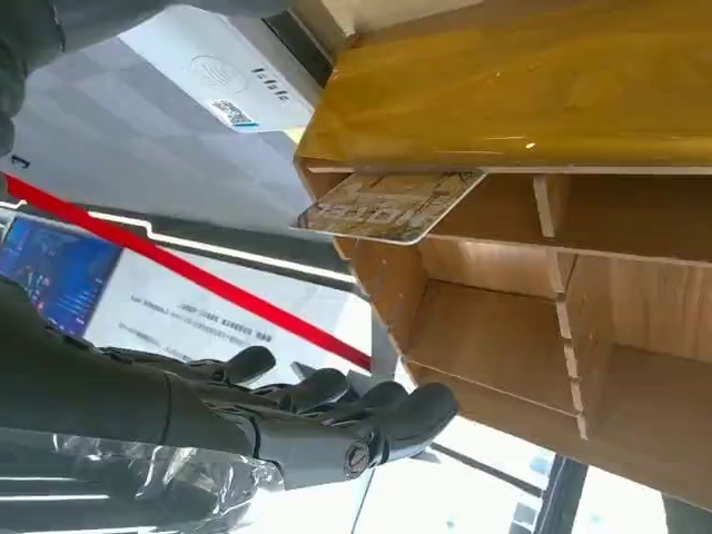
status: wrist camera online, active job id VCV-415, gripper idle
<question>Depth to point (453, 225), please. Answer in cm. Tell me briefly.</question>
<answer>The camera is 18.2 cm from point (453, 225).</answer>
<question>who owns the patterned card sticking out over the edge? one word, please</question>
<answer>unknown</answer>
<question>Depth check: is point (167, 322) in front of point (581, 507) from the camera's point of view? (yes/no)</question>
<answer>no</answer>
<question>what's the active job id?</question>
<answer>it's VCV-415</answer>
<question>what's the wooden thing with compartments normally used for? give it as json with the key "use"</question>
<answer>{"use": "storing or displaying things"}</answer>
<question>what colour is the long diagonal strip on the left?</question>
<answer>bright red</answer>
